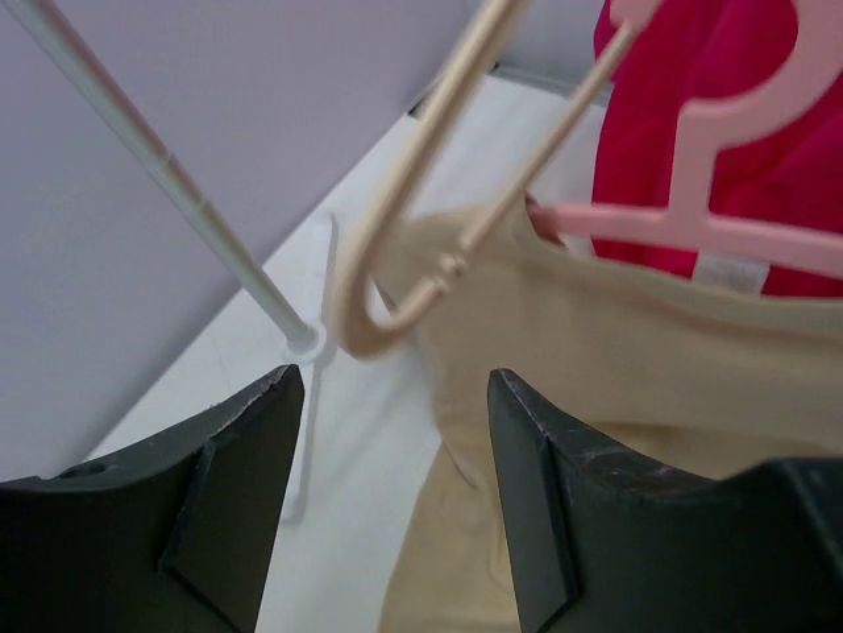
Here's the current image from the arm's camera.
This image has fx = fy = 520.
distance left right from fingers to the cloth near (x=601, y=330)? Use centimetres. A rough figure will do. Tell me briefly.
Estimate: 12 cm to the right.
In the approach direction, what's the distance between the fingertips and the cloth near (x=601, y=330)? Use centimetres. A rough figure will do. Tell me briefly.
About 12 cm along the axis.
